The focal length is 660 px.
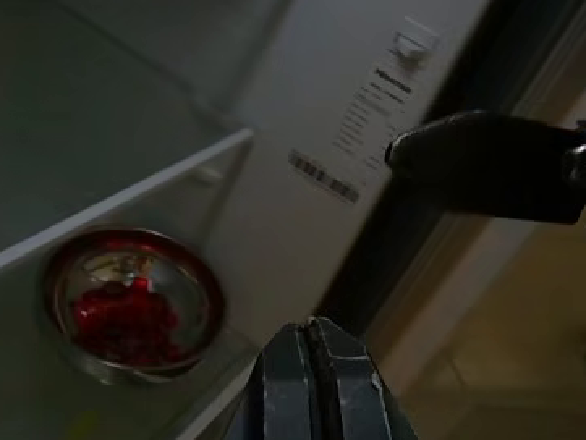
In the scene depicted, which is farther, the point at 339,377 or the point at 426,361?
the point at 426,361

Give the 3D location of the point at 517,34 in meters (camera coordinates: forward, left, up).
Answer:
(0.448, -0.146, 0.120)

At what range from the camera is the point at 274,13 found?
0.532 m

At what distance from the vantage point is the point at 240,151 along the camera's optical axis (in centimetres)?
60.3

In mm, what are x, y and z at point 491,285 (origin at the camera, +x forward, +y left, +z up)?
(555, -166, -56)

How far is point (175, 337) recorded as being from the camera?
0.634m

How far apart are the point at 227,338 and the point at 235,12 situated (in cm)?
32.9

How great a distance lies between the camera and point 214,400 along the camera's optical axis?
62.3 cm

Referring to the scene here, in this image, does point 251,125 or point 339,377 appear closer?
point 339,377

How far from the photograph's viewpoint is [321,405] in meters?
0.080

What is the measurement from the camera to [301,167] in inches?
22.70

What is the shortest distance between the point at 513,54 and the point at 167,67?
30.5cm

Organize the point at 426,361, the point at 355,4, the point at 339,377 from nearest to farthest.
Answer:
the point at 339,377 < the point at 355,4 < the point at 426,361

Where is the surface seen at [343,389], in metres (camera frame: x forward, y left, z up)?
(0.081, -0.006, -0.021)

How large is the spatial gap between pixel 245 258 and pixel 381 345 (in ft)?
0.519

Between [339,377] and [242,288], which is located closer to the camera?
[339,377]

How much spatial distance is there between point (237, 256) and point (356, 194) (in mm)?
157

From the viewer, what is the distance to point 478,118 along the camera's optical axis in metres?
0.182

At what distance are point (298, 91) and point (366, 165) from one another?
3.23 inches

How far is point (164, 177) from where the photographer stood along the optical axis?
19.10 inches

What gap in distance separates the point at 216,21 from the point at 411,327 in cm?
32.3

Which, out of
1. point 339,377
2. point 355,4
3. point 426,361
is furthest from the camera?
point 426,361

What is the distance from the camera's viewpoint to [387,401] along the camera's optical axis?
0.082 metres
